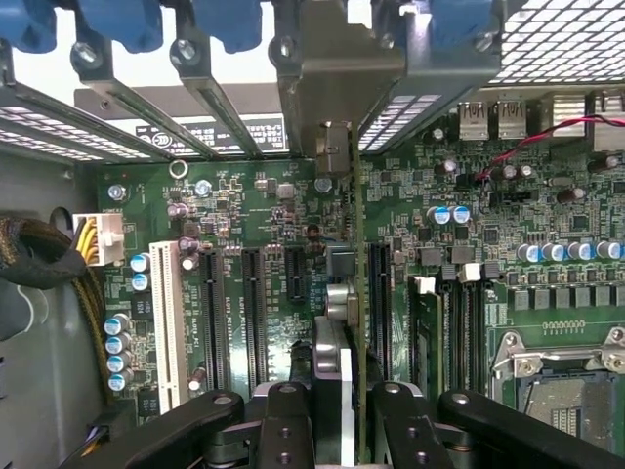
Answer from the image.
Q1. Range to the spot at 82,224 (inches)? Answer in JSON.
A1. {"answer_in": 6.4}

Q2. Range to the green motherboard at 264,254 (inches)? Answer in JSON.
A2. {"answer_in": 7.4}

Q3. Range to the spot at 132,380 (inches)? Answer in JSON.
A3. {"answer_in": 7.4}

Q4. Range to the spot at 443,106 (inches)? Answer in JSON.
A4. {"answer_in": 4.1}

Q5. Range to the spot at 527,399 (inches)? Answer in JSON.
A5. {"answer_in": 7.7}

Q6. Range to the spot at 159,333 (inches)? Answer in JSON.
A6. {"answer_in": 7.0}

